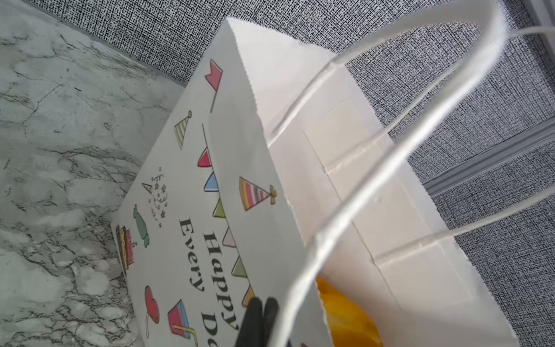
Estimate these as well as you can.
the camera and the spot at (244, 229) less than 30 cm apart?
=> Yes
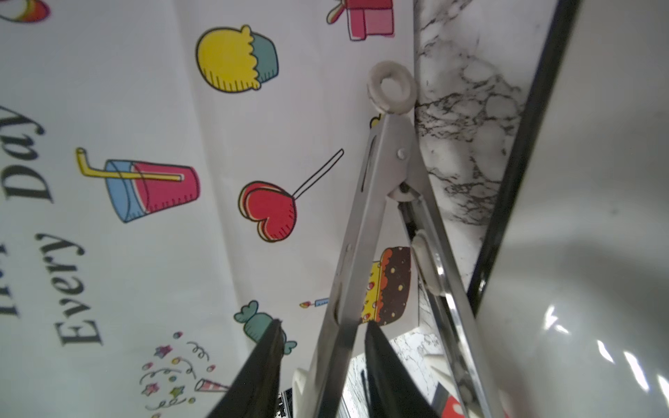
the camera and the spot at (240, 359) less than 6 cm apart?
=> No
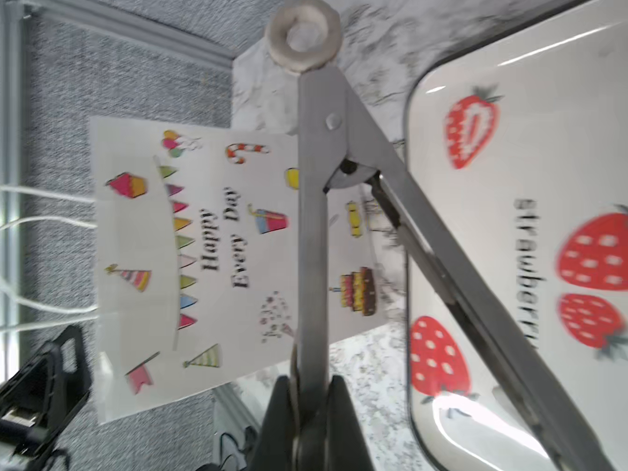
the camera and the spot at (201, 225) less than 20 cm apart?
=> No
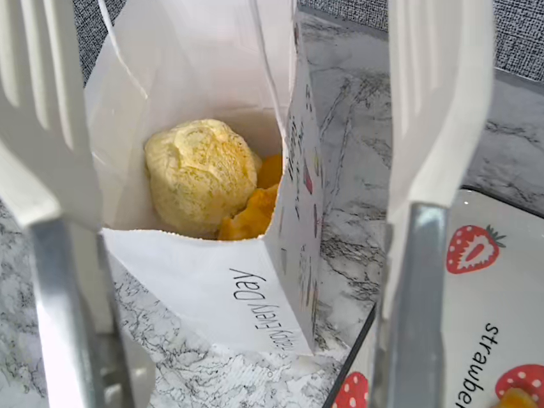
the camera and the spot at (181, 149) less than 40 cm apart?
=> Yes
